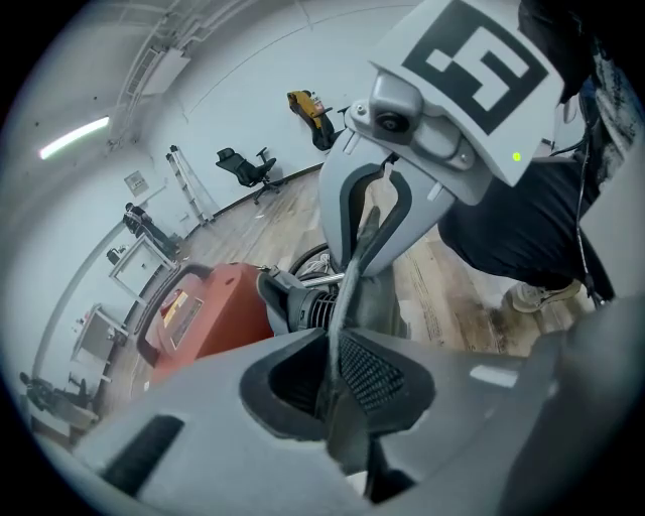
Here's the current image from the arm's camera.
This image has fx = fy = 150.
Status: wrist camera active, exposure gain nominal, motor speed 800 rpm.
Query: Hey, which is nearer the camera, the point at x=196, y=313 or the spot at pixel x=202, y=343? Reply in plain English.
Result: Between the point at x=196, y=313 and the spot at pixel x=202, y=343, the one that comes first in depth is the spot at pixel x=202, y=343.
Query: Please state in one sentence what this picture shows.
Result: The picture is a wide-angle view from a gripper-mounted camera, showing grey gripper parts around a thin grey strip in a room with white walls and a wood-patterned floor.
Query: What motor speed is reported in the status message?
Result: The reported motor speed is 800 rpm.
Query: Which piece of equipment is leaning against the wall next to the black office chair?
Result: A ladder.
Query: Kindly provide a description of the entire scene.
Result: Grey gripper parts occupy the foreground, with a white panel bearing a black-and-white square marker at the upper right and a reddish-orange object with a dark handle to the left. A person in dark trousers is at the right side. Behind them, a white-walled room contains office chairs, a ladder, tables and a lit ceiling lamp.
